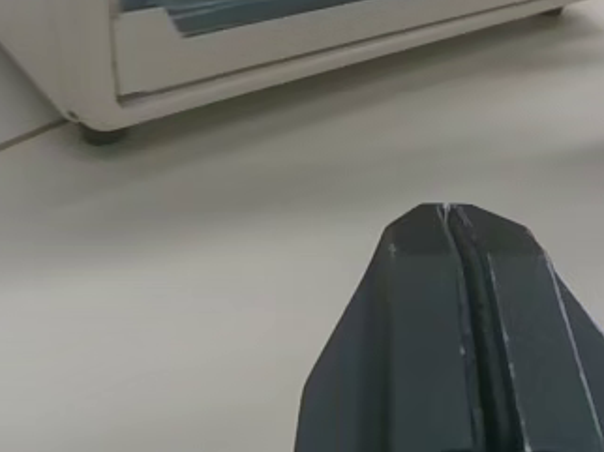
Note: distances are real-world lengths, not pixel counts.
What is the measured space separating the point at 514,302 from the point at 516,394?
11 millimetres

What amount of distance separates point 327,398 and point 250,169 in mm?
202

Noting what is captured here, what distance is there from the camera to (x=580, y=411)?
6.0 cm

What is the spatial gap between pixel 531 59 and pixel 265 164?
0.16 m

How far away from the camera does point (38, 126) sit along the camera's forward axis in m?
0.28

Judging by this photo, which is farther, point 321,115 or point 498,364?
point 321,115

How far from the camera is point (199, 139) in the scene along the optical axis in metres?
0.28

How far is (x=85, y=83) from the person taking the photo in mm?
247

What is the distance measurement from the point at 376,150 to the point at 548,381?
22.2 centimetres

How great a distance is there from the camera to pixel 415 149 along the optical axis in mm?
282

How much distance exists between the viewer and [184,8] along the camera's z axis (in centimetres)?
25.2

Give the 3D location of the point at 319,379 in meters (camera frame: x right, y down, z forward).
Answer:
(0.002, 0.014, 0.071)

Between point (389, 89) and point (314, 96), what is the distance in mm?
34

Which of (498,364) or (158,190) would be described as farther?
(158,190)

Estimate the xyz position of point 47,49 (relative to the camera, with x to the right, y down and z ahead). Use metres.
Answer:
(-0.086, -0.060, 0.261)

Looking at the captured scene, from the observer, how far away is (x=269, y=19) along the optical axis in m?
0.28

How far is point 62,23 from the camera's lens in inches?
9.43

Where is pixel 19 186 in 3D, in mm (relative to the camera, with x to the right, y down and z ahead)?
(-91, -13, 253)

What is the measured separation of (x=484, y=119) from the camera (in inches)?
11.93
